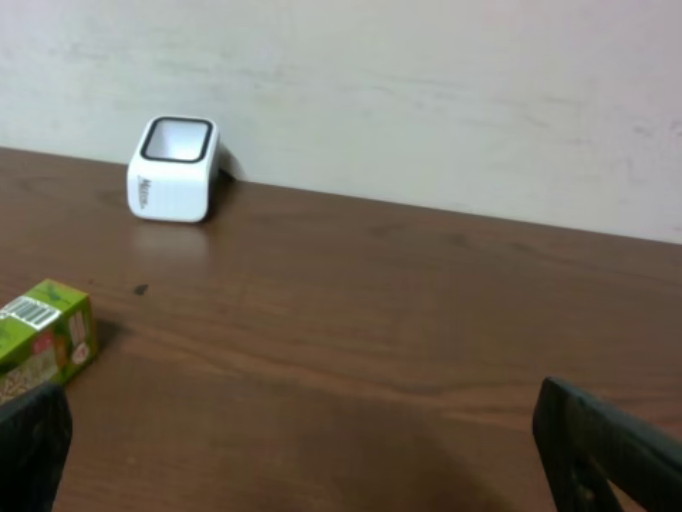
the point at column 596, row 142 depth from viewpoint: 0.553 m
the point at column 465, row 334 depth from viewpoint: 0.391 m
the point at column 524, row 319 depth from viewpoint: 0.422 m
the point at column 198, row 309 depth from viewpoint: 0.373 m
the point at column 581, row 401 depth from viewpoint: 0.088 m
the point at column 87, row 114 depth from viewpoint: 0.591 m
